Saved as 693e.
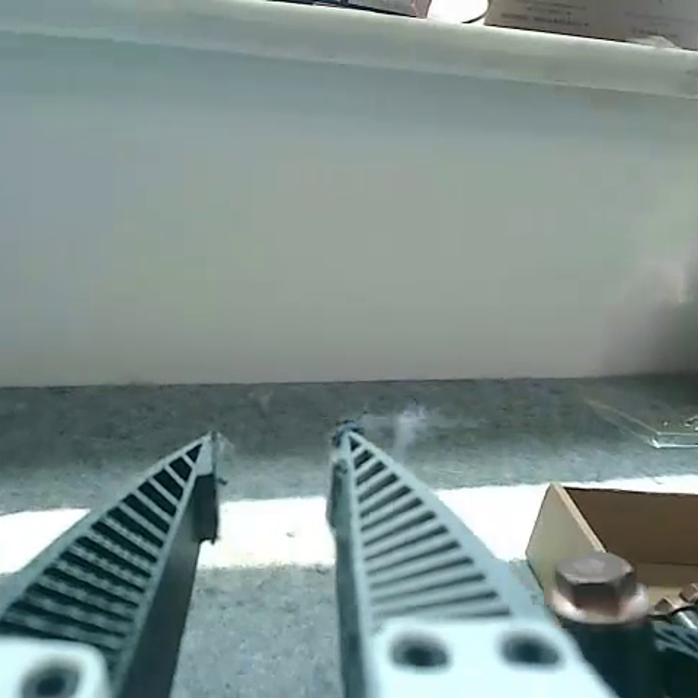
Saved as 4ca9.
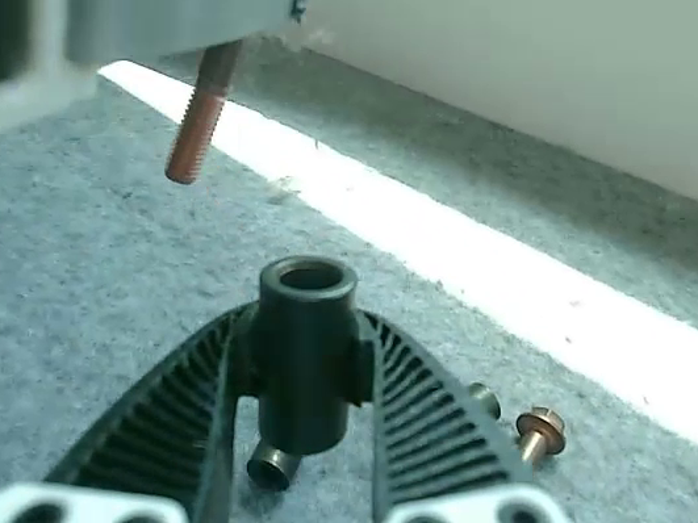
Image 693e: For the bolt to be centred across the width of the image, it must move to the left.
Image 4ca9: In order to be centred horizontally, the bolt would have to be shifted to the left.
